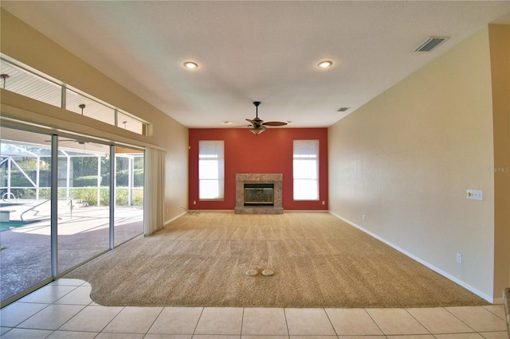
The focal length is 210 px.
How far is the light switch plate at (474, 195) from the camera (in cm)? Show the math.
Edges: (466, 194), (483, 195)
Physical size ~ 19.7 cm
Size in the image = sqrt((483 - 466)**2 + (195 - 194)**2) = 17 px
Depth = focal length * physical size / size in the image = 210 * 19.7 / 17 = 243.4 cm
